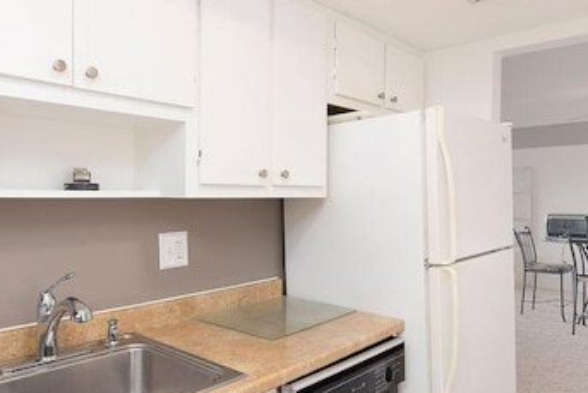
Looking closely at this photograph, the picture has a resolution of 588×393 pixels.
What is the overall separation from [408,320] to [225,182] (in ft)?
2.75

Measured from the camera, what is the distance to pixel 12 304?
1450 mm

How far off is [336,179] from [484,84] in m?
1.07

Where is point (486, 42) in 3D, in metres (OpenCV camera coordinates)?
(0.94, -0.75, 2.64)

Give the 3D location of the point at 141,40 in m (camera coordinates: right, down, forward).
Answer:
(-0.43, -0.43, 1.43)

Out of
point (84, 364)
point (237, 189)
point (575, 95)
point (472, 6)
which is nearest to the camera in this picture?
point (84, 364)

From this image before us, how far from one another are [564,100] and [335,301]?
4.54m

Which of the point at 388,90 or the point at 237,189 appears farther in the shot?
the point at 388,90

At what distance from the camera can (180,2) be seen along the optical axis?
5.07ft

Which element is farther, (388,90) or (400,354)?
(388,90)

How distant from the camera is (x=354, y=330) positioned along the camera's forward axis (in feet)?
5.75

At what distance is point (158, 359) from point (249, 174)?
674mm

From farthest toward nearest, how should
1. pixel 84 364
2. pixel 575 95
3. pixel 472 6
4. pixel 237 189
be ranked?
pixel 575 95, pixel 472 6, pixel 237 189, pixel 84 364

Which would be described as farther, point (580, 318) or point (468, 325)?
point (580, 318)

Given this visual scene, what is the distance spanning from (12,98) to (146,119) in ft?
1.28

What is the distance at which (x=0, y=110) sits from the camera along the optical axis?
55.7 inches

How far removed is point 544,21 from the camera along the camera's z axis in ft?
7.91

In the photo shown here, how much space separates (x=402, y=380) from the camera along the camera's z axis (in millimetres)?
1823

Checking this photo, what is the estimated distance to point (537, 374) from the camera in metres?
3.87

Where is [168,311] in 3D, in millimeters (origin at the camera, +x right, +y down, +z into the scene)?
(-467, 428, 1845)

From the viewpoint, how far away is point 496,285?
7.11ft

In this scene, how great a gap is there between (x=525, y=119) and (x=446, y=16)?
4.86 metres

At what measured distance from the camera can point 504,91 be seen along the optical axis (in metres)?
5.04
